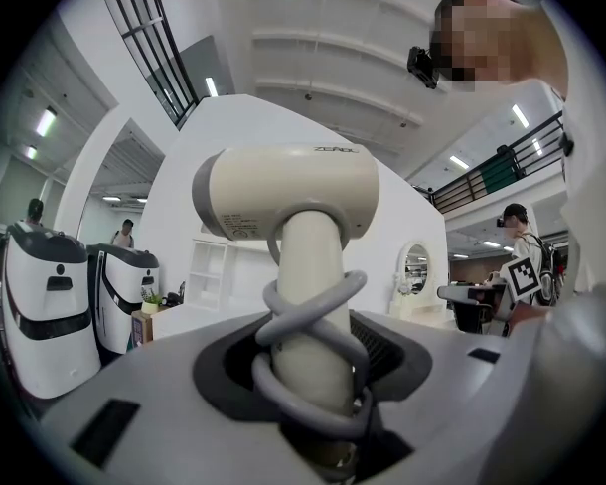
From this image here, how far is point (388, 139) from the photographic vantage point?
433.6cm

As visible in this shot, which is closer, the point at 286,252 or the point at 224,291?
the point at 286,252

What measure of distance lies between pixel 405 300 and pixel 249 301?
141.3cm

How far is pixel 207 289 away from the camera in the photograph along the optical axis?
1245 millimetres

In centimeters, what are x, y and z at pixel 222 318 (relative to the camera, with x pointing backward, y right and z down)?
(-88.1, -54.2, 50.7)

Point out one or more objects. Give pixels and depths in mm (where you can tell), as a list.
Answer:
- hair dryer [288,201]: 105 mm
- grey cord [317,318]

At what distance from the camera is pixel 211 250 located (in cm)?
132.9

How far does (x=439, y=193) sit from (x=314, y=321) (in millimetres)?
5609

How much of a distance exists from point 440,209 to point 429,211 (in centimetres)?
307.6

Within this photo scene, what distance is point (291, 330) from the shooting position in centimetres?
7.5

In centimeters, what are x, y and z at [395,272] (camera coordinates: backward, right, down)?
(-147.0, 101.9, 34.0)

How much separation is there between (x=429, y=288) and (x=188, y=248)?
8.778 ft

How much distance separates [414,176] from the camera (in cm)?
464.3

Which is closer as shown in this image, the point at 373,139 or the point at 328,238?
the point at 328,238

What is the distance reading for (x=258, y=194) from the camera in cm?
10.5

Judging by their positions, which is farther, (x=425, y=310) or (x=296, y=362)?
(x=425, y=310)

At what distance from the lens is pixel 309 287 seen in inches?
3.51

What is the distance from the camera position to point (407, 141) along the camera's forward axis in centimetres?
422.6
